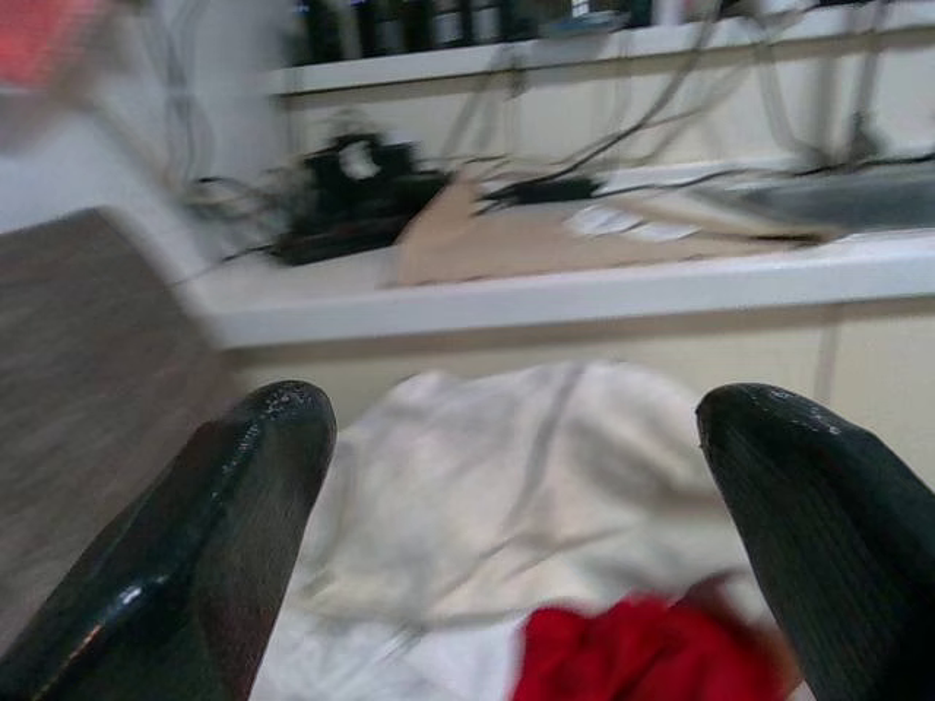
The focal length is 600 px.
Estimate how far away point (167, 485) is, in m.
0.066
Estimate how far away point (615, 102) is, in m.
0.925
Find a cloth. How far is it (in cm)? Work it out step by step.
Pixel: (650, 649)
Edge pixels: (525, 648), (758, 648)
Span in the image = 758 − 525 = 233 px
Actual span ≈ 13.2 cm
Distance from the camera = focal length × actual span / span in the image = 600 × 13.2 / 233 = 34.0 cm
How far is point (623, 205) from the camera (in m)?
0.797
